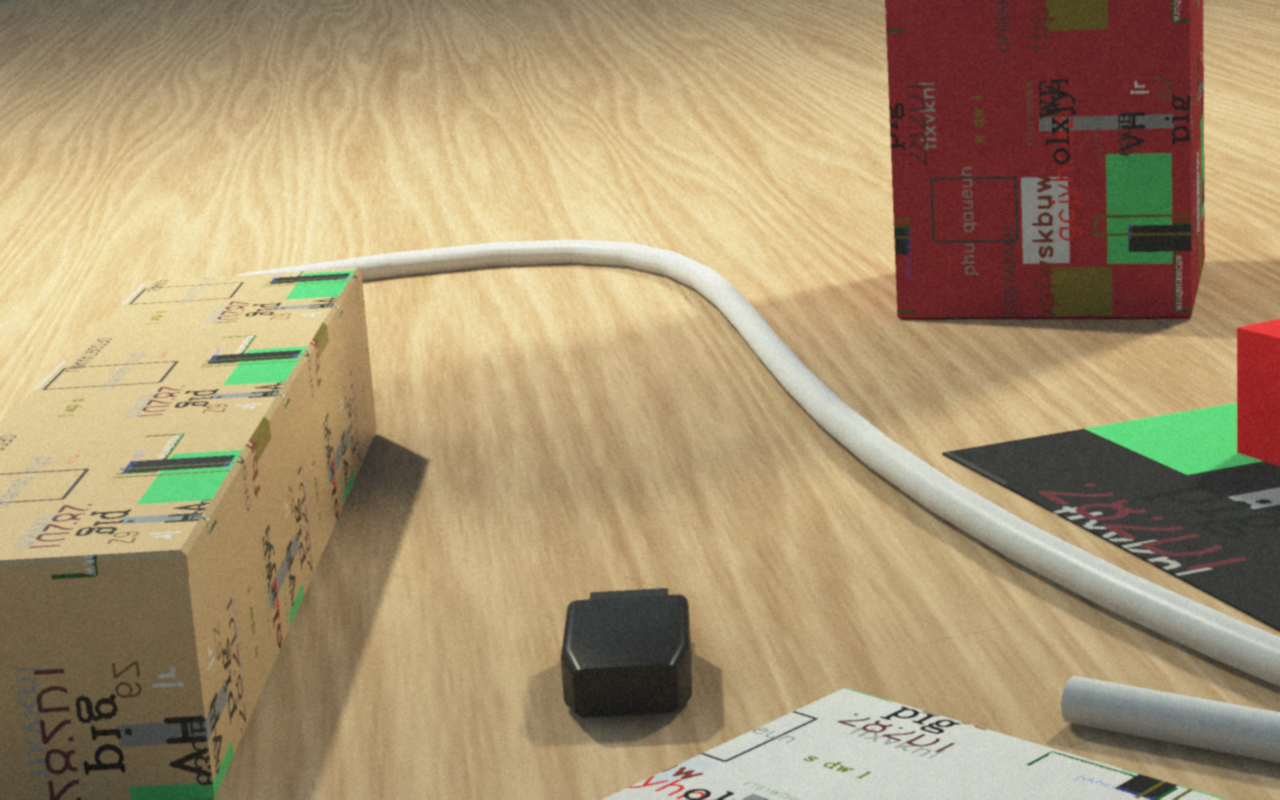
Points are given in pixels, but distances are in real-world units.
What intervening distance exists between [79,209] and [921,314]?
0.365 meters

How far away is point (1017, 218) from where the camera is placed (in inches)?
22.39

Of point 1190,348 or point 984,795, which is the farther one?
point 1190,348

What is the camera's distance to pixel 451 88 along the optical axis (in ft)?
3.592

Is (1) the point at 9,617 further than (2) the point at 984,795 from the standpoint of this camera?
Yes

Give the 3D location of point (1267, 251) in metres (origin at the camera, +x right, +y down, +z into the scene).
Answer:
(0.167, -0.039, 0.633)

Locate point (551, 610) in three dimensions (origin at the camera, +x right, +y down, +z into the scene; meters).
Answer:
(-0.015, 0.035, 0.396)

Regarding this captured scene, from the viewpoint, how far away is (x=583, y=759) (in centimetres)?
33.5

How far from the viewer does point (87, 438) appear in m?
0.380

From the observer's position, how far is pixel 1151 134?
55.5cm

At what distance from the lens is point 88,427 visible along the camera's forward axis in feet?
1.268

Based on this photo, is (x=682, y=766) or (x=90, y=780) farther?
(x=90, y=780)

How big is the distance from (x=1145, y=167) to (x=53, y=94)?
748 mm

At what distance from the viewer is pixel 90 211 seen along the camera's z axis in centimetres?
82.3

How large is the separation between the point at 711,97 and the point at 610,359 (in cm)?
45.9

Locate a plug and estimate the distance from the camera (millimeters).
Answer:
[627, 653], 348 millimeters

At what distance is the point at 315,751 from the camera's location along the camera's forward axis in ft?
1.128

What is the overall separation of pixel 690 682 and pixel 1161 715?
6.9cm
